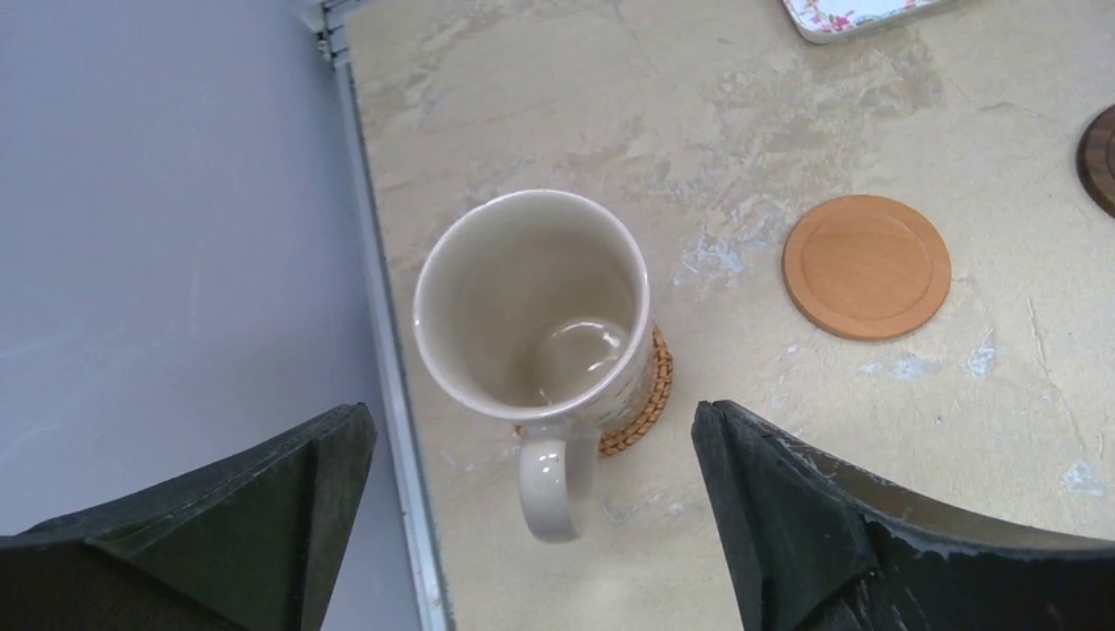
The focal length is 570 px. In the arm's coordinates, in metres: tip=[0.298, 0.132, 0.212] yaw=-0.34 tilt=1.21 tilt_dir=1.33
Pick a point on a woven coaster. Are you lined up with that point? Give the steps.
Woven coaster: pixel (621, 437)
Going straight down, the gripper lands at: (637, 481)
Error right in the picture ~ -0.008 m
Error up in the picture ~ 0.025 m
Picture right, in the arm's axes = (cos(yaw), sin(yaw)) = (cos(-0.34), sin(-0.34)) = (0.943, -0.333)
Picture up, in the arm's axes = (-sin(yaw), cos(yaw)) = (0.333, 0.943)
Move = error right * picture right + error up * picture up = -0.008 * (0.943, -0.333) + 0.025 * (0.333, 0.943) = (0.001, 0.026) m
Target = tip + move = (0.298, 0.132) + (0.001, 0.026) = (0.299, 0.158) m
Distance to move = sqrt(0.001**2 + 0.026**2) = 0.026 m
Lined up (within 0.02 m)? 0.026 >= 0.02, so no
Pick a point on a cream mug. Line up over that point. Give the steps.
Cream mug: pixel (531, 296)
Going straight down, the gripper lands at: (637, 481)
Error right in the picture ~ -0.041 m
Error up in the picture ~ 0.088 m
Picture right, in the arm's axes = (cos(yaw), sin(yaw)) = (cos(-0.34), sin(-0.34)) = (0.943, -0.333)
Picture up, in the arm's axes = (-sin(yaw), cos(yaw)) = (0.333, 0.943)
Move = error right * picture right + error up * picture up = -0.041 * (0.943, -0.333) + 0.088 * (0.333, 0.943) = (-0.009, 0.097) m
Target = tip + move = (0.298, 0.132) + (-0.009, 0.097) = (0.289, 0.229) m
Distance to move = sqrt((-0.009)**2 + 0.097**2) = 0.097 m
Lined up to begin with (within 0.02 m)? 0.097 >= 0.02, so no
